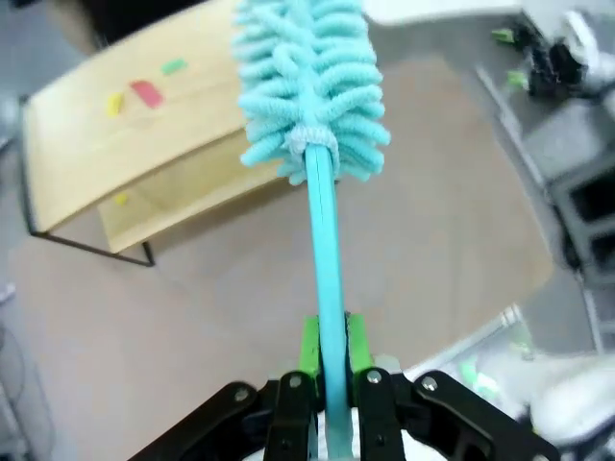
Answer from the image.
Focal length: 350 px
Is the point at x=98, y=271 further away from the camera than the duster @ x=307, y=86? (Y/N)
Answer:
Y
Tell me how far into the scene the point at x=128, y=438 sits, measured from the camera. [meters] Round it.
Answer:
0.57
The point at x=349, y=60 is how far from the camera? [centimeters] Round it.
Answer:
13
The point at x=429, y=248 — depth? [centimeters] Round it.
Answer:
67
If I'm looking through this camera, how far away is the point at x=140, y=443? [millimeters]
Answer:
571
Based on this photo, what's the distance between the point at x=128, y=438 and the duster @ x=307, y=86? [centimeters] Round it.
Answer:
76
